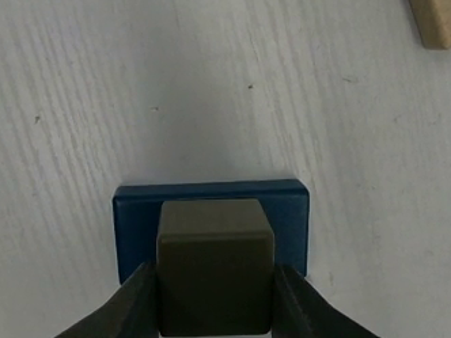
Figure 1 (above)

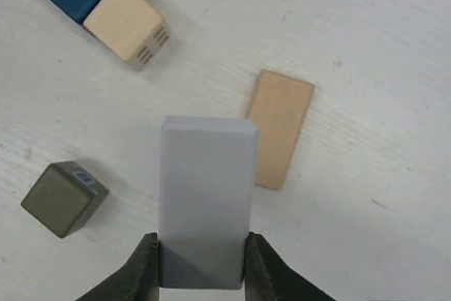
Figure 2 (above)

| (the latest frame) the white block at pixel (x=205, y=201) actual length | 5.7 cm |
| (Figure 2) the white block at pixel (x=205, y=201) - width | 2.8 cm |
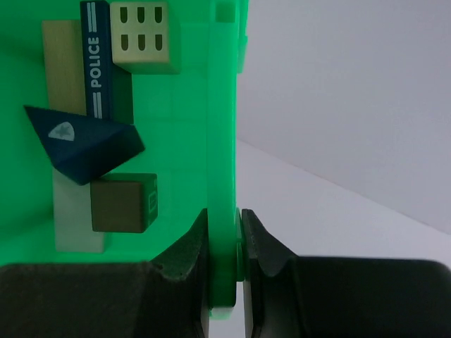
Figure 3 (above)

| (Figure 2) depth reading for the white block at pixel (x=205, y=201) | 12.4 cm |
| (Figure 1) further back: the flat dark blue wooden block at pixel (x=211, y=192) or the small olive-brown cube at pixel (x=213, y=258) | the flat dark blue wooden block |
